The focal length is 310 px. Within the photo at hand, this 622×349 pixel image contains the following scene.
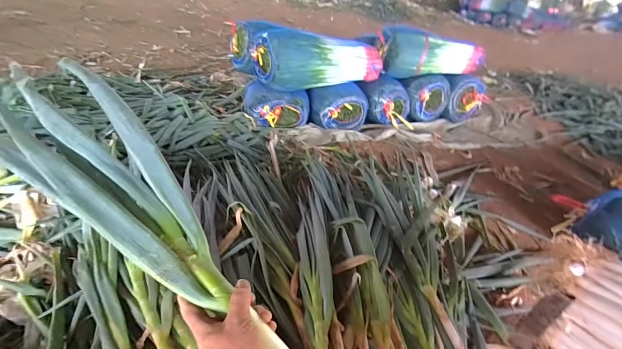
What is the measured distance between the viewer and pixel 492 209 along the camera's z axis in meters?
1.52

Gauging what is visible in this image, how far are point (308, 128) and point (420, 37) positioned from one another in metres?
0.87

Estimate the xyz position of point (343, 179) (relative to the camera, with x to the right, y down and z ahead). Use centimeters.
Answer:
(14.2, 2.1, 135.1)

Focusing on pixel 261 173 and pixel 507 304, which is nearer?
pixel 507 304

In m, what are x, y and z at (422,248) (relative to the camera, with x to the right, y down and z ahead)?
(0.366, 0.244, 1.005)

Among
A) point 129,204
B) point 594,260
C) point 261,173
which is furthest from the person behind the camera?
point 261,173

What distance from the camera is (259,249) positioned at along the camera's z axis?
32.79 inches

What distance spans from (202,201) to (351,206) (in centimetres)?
51.2

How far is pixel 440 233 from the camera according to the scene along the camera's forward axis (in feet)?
3.73

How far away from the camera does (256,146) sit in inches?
61.91

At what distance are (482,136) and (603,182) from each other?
27.91 inches

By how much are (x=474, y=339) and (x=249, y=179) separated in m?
0.88

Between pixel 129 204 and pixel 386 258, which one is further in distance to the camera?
pixel 386 258

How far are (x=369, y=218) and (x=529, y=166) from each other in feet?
4.35

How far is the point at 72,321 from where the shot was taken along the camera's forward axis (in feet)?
2.46

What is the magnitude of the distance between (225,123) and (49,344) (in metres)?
1.13

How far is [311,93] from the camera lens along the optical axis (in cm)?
177.1

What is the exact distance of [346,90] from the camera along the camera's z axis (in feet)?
5.63

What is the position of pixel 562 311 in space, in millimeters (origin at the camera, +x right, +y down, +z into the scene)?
(539, 293, 657)

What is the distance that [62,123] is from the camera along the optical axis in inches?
17.70

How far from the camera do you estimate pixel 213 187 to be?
3.590 feet

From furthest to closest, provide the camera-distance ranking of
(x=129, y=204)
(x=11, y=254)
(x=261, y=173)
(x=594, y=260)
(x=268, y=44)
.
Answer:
(x=268, y=44) > (x=261, y=173) > (x=11, y=254) > (x=594, y=260) > (x=129, y=204)

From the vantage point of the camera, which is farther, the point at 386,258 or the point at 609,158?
the point at 609,158
